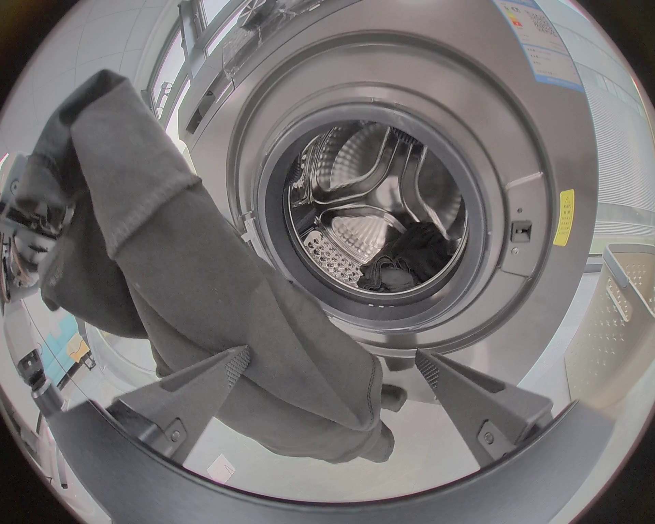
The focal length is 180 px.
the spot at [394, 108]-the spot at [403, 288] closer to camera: the spot at [394, 108]
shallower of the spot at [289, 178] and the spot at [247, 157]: the spot at [247, 157]
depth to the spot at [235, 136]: 208 mm
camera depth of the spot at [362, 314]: 305 mm
